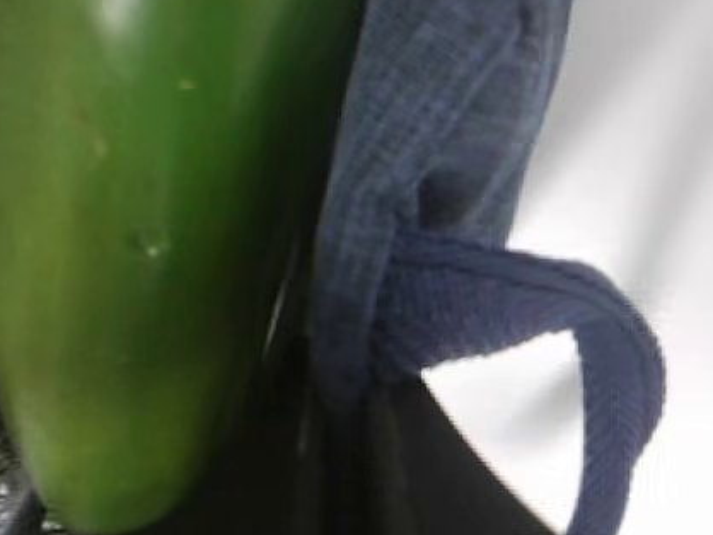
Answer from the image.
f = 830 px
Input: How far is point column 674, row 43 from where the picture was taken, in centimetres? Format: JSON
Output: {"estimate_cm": 24.4}
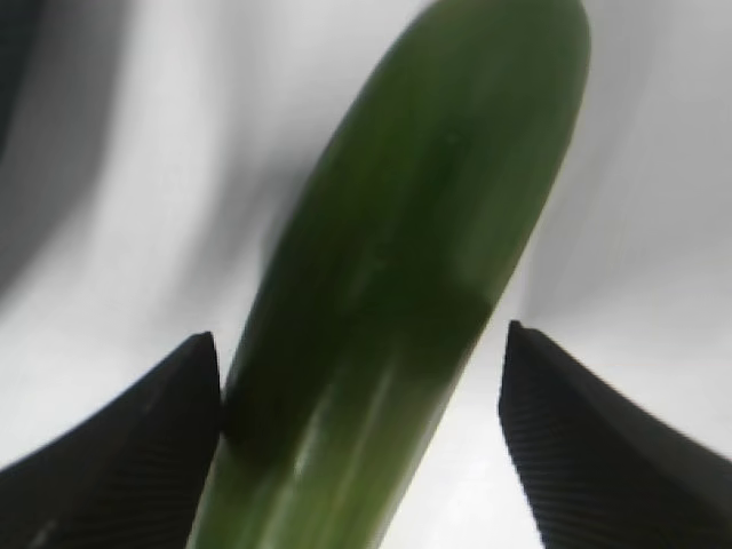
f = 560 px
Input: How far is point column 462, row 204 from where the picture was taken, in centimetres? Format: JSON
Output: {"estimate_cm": 10.6}
